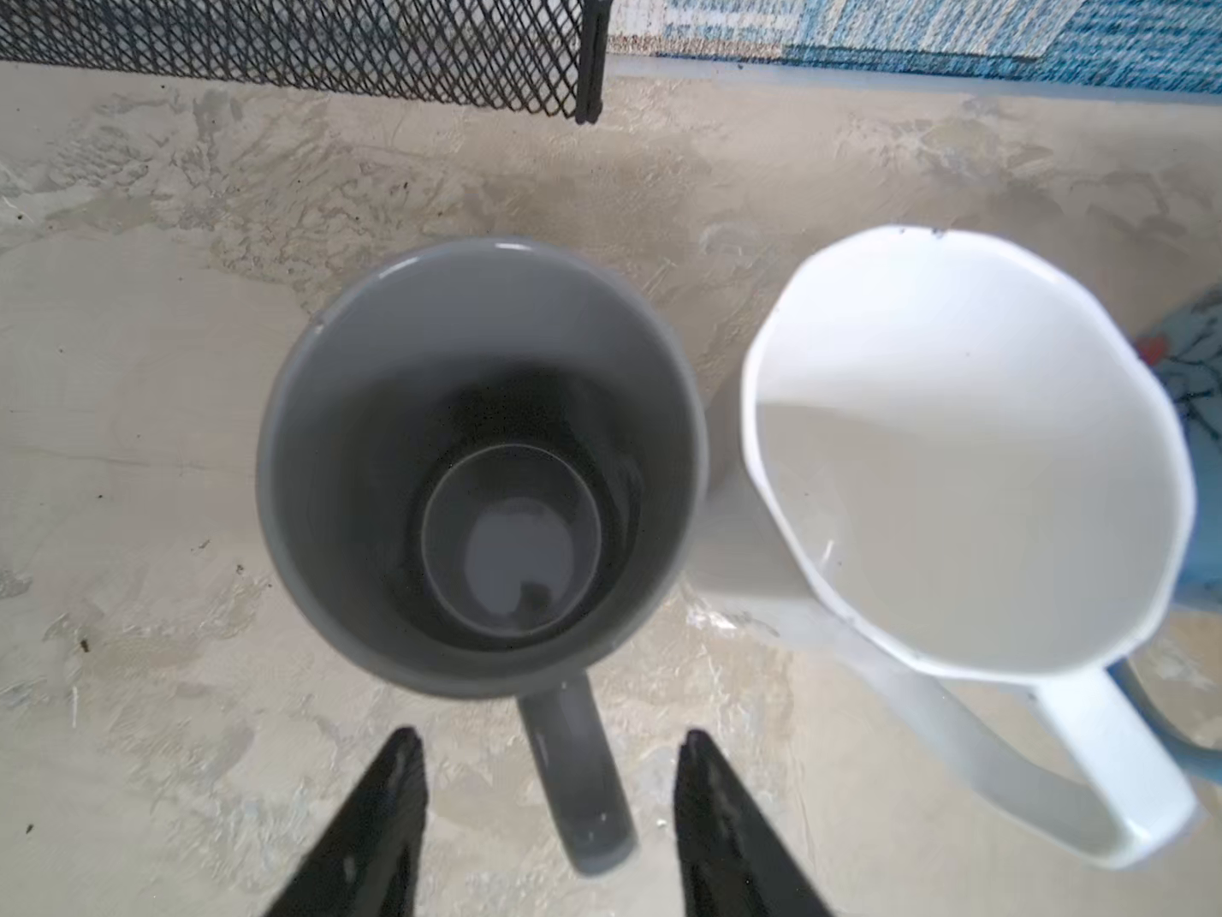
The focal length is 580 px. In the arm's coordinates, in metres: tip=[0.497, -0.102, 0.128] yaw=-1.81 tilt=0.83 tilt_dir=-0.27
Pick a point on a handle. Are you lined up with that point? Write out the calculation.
Handle: at (573, 759)
Going straight down, the gripper lands at: (560, 760)
Offset right in the picture ≈ 0.003 m
Offset up in the picture ≈ 0.001 m
Picture right, in the arm's axes = (cos(yaw), sin(yaw)) = (cos(-1.81), sin(-1.81)) = (-0.237, -0.972)
Picture up, in the arm's axes = (-sin(yaw), cos(yaw)) = (0.972, -0.237)
Move = offset right × picture right + offset up × picture up = 0.003 × (-0.237, -0.972) + 0.001 × (0.972, -0.237) = (0.000, -0.003) m
Target = tip + move = (0.497, -0.102) + (0.000, -0.003) = (0.497, -0.105) m
Distance to move = √(0.000² + (-0.003)²) = 0.003 m
Lined up (within 0.02 m)? 0.003 < 0.02, so yes
